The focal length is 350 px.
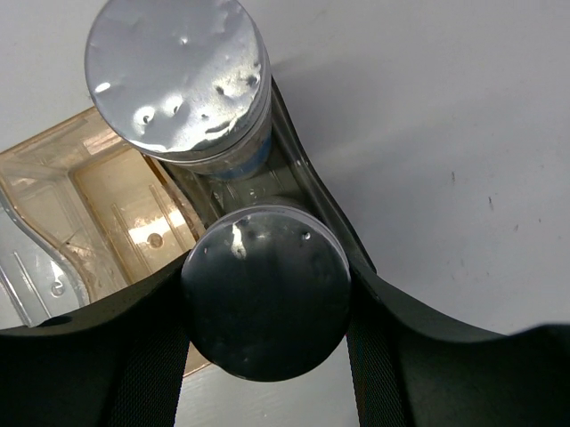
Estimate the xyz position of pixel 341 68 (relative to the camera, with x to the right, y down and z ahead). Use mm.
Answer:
(43, -109, 256)

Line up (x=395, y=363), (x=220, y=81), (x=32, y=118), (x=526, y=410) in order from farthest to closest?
(x=32, y=118)
(x=220, y=81)
(x=395, y=363)
(x=526, y=410)

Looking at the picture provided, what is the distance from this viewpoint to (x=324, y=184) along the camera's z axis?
0.260 m

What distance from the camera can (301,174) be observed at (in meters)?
0.252

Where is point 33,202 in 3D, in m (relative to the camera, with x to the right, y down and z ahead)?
(-0.153, -0.008, 0.210)

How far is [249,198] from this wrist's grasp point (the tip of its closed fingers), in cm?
10.9

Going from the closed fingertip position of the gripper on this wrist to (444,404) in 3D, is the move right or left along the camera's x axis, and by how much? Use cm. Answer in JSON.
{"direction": "right", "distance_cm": 3.3}

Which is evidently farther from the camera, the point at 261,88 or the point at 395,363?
the point at 261,88

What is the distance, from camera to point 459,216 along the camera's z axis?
0.867ft

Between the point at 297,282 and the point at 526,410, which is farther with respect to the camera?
the point at 297,282

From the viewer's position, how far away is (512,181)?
0.866 feet

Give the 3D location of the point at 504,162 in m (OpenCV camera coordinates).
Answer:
(0.168, -0.041, 0.263)

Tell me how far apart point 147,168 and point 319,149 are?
0.127 meters

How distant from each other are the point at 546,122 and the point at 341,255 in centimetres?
25.3

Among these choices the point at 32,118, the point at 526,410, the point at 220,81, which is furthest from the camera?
the point at 32,118

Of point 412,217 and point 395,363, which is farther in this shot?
point 412,217

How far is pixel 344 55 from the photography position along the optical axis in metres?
0.255

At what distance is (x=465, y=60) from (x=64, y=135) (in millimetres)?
276

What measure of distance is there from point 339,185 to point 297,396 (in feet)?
0.544

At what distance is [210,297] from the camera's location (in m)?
0.108

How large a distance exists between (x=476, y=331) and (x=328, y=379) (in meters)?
0.224

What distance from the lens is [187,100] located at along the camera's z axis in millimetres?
106

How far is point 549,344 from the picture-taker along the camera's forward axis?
0.116 feet

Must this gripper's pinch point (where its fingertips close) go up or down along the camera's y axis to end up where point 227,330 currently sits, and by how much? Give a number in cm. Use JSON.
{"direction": "down", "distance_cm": 1.8}

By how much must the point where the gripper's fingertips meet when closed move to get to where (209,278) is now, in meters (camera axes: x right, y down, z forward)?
(-0.017, 0.002, -0.042)

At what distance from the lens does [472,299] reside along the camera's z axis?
10.56 inches

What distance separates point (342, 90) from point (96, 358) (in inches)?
9.36
